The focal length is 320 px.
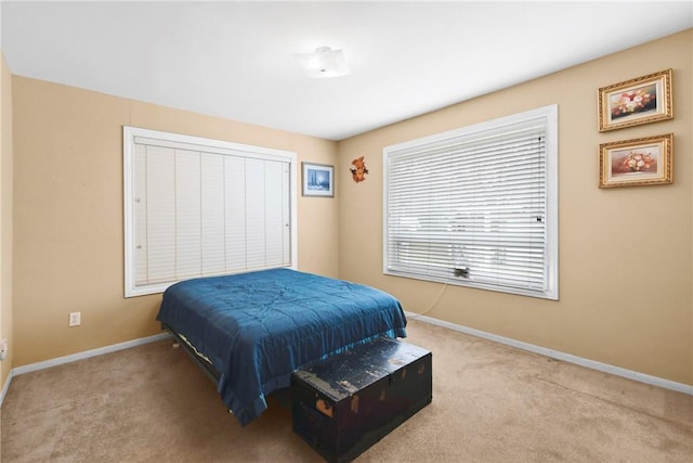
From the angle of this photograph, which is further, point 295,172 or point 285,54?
point 295,172

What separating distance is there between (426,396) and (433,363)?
0.68 m

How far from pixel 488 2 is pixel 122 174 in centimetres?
333

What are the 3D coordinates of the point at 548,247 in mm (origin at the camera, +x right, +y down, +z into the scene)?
(1763, 142, 2816)

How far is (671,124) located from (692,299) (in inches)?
47.6

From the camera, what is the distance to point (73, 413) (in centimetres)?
206

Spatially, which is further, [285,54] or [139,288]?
[139,288]

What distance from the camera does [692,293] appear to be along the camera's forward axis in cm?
218

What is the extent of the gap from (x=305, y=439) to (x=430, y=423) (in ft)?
2.45

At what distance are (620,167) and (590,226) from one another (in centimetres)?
48

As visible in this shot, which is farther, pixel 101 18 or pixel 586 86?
pixel 586 86

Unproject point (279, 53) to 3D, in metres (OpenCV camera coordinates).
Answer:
(-0.49, -1.32, 2.39)

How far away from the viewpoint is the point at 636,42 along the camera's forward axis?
91.4 inches

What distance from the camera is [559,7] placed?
191 centimetres

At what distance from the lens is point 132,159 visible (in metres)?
3.18

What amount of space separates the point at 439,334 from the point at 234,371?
2285mm

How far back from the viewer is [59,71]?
2588mm

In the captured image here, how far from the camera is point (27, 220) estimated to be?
2.68m

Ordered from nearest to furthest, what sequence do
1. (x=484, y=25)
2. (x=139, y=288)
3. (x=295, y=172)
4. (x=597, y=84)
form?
(x=484, y=25)
(x=597, y=84)
(x=139, y=288)
(x=295, y=172)

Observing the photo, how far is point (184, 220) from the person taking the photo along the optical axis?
3539mm

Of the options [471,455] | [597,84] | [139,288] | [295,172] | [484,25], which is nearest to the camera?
[471,455]

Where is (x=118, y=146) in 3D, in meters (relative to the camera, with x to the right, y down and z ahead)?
(-2.19, -0.81, 3.10)

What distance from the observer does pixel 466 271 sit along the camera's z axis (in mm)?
3445
